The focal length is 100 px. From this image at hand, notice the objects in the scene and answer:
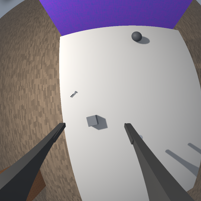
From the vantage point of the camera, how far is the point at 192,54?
1138mm

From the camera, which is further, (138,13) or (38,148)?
(138,13)

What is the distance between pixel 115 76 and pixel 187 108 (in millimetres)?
327

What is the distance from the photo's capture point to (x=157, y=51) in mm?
343

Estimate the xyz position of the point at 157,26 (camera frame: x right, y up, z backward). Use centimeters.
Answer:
(31.7, 40.7, -39.7)

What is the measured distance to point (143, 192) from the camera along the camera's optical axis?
28.8 cm

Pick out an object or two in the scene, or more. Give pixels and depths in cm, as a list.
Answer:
- cube (92, 120): 30.4 cm
- ball (136, 36): 31.6 cm

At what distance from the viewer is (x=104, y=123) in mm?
331

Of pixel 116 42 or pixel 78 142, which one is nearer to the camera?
pixel 78 142

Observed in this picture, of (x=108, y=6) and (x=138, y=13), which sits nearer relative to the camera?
(x=108, y=6)

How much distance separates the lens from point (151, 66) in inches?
13.33

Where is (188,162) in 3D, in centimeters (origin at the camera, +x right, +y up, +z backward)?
(41.0, -28.5, -28.5)

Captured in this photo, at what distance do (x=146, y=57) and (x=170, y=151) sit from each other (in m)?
0.381

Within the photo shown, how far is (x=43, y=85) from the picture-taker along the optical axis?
4.056 feet

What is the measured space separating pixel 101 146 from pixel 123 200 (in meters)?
0.301

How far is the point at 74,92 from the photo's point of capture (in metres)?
0.342

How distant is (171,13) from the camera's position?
0.283 meters

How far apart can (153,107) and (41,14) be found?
268.8cm
